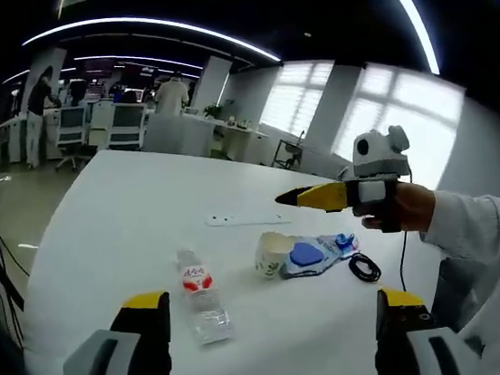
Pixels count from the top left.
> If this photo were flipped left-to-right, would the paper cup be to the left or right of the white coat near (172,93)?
left
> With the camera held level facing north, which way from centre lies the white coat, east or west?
west
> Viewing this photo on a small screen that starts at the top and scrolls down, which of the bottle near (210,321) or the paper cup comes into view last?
the bottle
